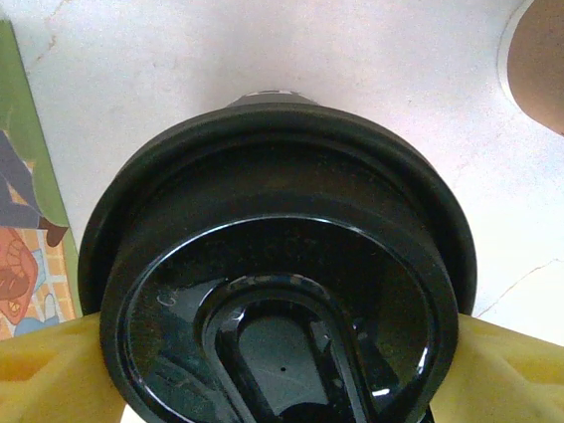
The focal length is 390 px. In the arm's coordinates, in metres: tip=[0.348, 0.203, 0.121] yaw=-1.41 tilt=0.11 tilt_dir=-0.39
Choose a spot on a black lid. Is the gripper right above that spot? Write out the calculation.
Black lid: pixel (276, 270)
Spot straight below the gripper: (278, 329)
Error right in the picture: about -0.002 m
Error up in the picture: about 0.026 m
Picture right, in the arm's axes = (cos(yaw), sin(yaw)) = (cos(-1.41), sin(-1.41)) = (0.160, -0.987)
Picture up, in the arm's axes = (-sin(yaw), cos(yaw)) = (0.987, 0.160)
Move = error right * picture right + error up * picture up = -0.002 * (0.160, -0.987) + 0.026 * (0.987, 0.160) = (0.025, 0.006) m
Goal = tip + move = (0.348, 0.203) + (0.025, 0.006) = (0.373, 0.209) m
Distance to move = sqrt(0.025^2 + 0.006^2) = 0.026 m
Lined up (within 0.02 m)? 0.026 >= 0.02, so no
